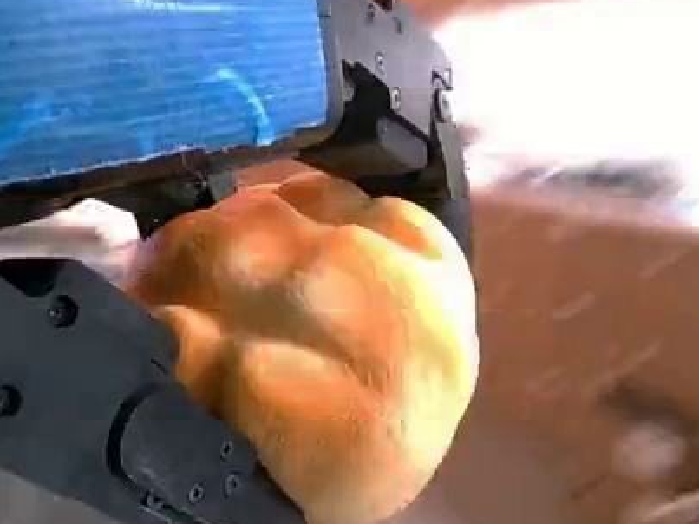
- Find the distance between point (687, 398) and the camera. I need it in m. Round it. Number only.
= 1.8
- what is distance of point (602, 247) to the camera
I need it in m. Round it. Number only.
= 2.1
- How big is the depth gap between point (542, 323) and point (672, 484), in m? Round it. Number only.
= 0.5
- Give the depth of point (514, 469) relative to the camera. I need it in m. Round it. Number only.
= 2.1
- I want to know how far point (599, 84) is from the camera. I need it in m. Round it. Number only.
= 2.2
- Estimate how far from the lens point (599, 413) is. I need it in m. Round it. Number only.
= 2.0
